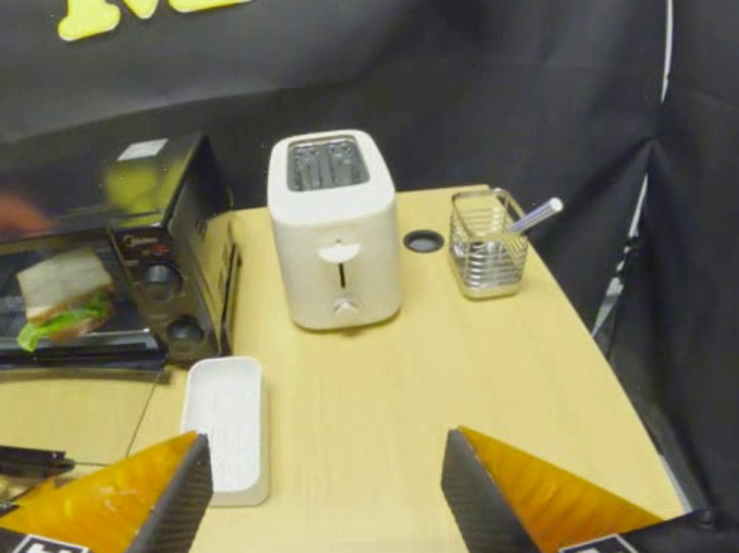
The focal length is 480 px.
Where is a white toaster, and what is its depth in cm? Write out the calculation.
Location: (328, 178)
Edge pixels: (273, 236), (397, 223)
Span in the image = sqrt((397 - 273)**2 + (236 - 223)**2) = 125 px
Physical span ~ 11.7 cm
Distance = focal length * physical span / span in the image = 480 * 11.7 / 125 = 44.9 cm
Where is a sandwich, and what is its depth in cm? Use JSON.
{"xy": [69, 286], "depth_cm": 51.2}
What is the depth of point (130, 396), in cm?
47.5
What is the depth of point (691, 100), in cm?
60.2
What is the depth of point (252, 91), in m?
0.75
